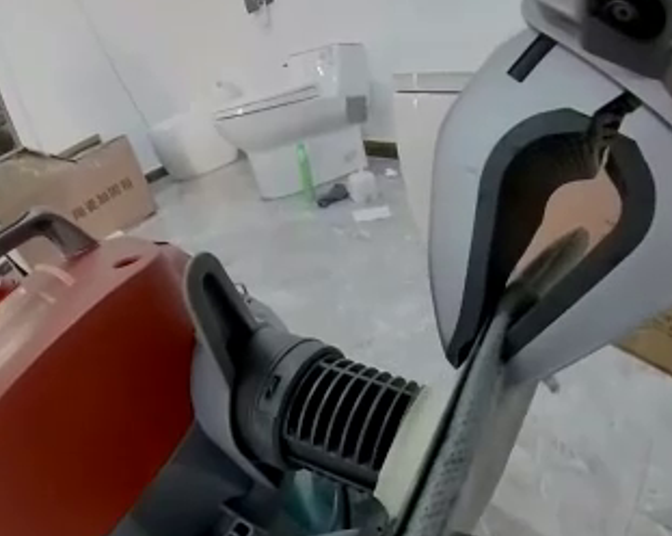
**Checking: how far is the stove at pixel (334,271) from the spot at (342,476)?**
I don't see a stove.

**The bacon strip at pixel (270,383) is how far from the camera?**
I can't spot any bacon strip.

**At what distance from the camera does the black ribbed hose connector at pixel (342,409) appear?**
The camera is 10.7 centimetres from the black ribbed hose connector at pixel (342,409).

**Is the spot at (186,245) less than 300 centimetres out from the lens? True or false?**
True.

